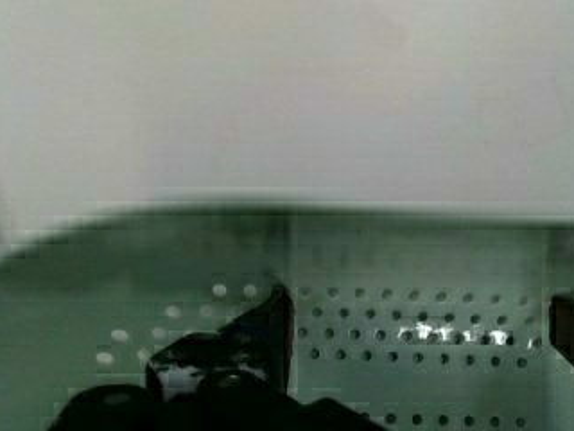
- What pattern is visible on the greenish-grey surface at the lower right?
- It is marked with rows of small round holes.
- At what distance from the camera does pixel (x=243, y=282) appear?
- about 7.3 in
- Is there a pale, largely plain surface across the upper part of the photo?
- Yes, there is.
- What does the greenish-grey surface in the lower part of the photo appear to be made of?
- Plastic or metal
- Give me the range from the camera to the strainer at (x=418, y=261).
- about 7.1 in
